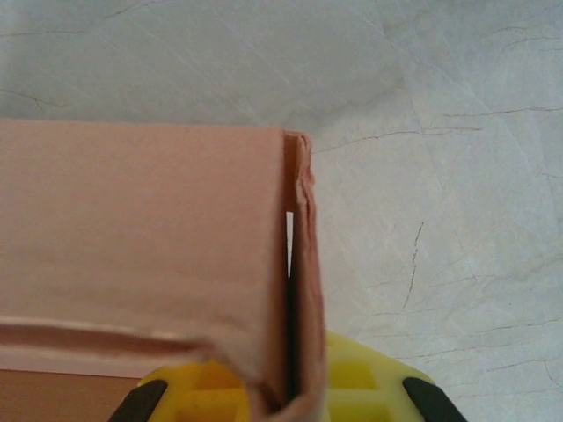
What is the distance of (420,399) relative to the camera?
0.056 metres

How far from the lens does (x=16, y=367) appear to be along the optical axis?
0.440 ft

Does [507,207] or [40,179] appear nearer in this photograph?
[40,179]

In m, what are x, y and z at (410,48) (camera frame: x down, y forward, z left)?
(-0.070, 0.148, -0.057)

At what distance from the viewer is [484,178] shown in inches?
6.65

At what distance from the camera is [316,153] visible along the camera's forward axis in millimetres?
150

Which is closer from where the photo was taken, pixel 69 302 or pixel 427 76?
pixel 69 302

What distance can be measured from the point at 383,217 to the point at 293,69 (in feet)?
0.256

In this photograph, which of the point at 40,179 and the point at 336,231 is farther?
the point at 336,231

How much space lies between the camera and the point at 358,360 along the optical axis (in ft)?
0.229

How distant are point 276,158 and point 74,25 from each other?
8.7 centimetres

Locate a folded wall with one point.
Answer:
(303, 264)

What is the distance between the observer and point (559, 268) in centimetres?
19.1

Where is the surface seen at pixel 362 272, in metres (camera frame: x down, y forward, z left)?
(0.029, 0.168, -0.041)

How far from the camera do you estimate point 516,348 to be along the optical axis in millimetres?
198

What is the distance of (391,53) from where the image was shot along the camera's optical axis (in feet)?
0.481

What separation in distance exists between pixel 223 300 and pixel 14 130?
0.102 metres

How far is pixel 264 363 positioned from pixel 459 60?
0.154 meters
